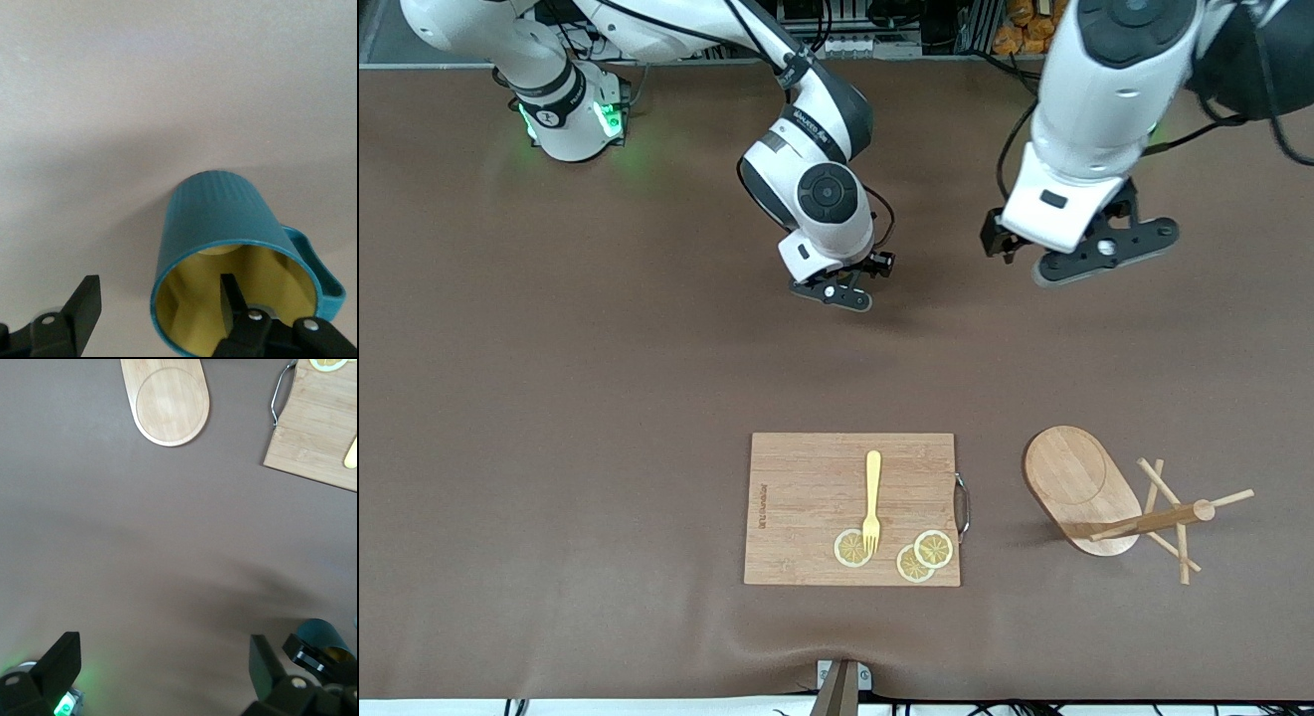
Along the tool axis, the cup located at 324,640 sits beyond the tool tip by 299 mm.
Seen from the wrist camera, the cup located at 324,640 is offset from the fingertips by 243 mm to the right.
